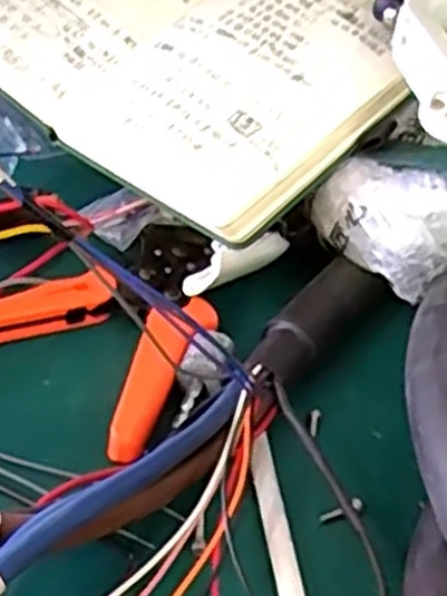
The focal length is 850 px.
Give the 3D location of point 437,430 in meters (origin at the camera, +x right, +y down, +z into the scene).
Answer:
(0.086, 0.054, 0.353)

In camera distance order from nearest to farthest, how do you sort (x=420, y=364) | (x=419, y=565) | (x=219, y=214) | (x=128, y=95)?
1. (x=419, y=565)
2. (x=420, y=364)
3. (x=219, y=214)
4. (x=128, y=95)

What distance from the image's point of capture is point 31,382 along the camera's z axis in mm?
411

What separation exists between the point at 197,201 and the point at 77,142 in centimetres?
9.7

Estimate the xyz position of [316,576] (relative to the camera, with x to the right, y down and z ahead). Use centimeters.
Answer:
(3.8, 11.7, 35.6)

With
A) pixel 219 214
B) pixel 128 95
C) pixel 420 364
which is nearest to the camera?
pixel 420 364

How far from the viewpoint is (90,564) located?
0.344 meters

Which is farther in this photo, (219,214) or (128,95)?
(128,95)

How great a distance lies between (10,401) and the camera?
401mm

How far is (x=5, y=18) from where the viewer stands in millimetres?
533

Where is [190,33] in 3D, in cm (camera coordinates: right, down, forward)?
(-2.1, -15.8, 51.5)

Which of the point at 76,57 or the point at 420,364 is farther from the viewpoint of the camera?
the point at 76,57

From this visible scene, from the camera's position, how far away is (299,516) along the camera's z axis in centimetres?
37.6

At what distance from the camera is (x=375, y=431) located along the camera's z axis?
0.429 meters

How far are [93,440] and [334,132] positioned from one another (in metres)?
0.218

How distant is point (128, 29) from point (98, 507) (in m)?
0.328

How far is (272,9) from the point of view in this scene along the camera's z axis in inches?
20.74

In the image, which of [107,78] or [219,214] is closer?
[219,214]

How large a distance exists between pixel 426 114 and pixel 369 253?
74mm

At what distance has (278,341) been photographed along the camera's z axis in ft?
1.394

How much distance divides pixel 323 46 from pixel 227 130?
89 mm

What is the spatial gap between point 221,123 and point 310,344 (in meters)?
0.137

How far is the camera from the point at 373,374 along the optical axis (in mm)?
459
